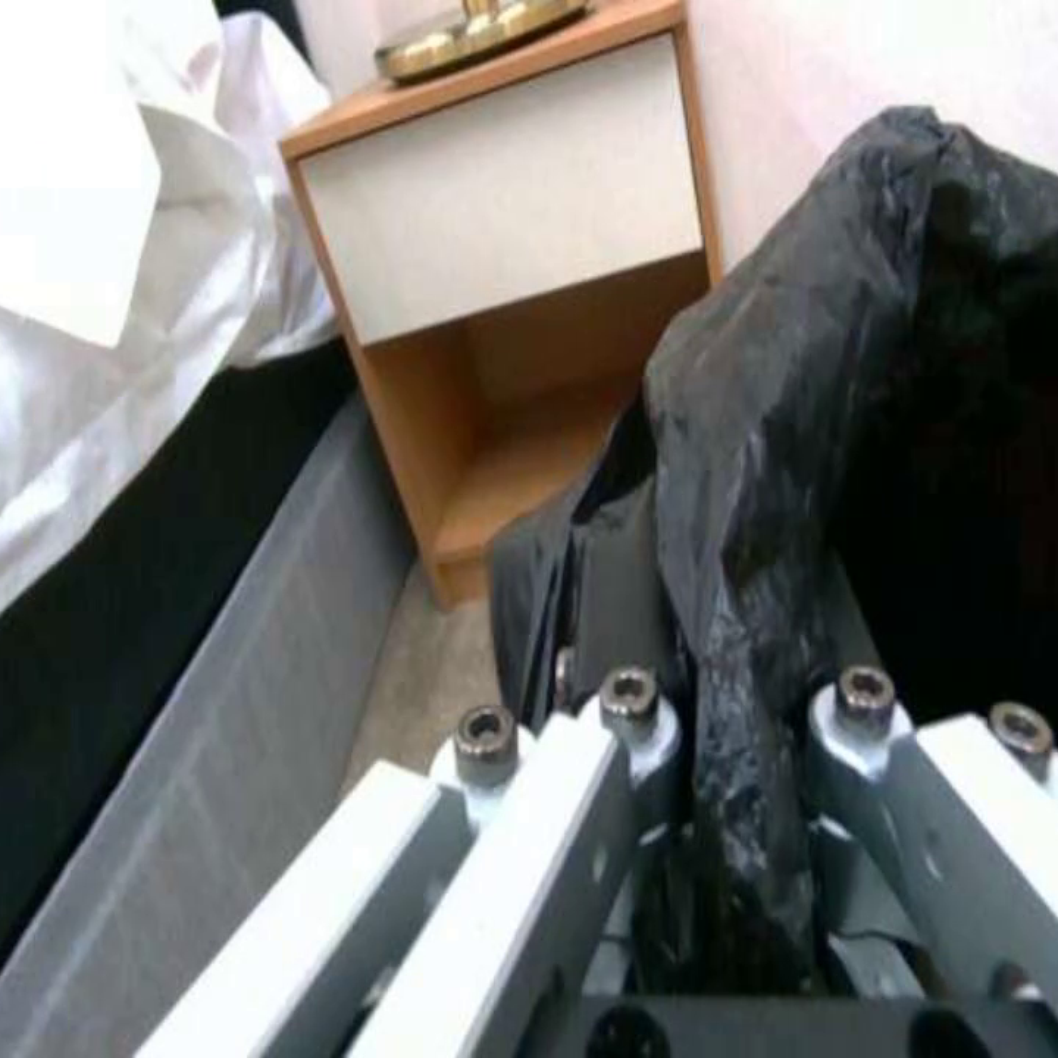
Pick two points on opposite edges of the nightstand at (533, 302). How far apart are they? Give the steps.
True size ≈ 39.3 cm
Opposite edges: (355, 363), (716, 240)
Apparent size = √((716 − 355)² + (363 − 240)²) = 381 px
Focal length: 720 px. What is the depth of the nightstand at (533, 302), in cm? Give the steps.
Distance from the camera = focal length × true size / apparent size = 720 × 39.3 / 381 = 74.3 cm
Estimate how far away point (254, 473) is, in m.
0.69
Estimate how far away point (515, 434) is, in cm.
103.3
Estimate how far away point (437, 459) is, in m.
0.91
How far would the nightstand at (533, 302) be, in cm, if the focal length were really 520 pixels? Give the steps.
Distance from the camera = focal length × true size / apparent size = 520 × 39.3 / 381 = 53.6 cm
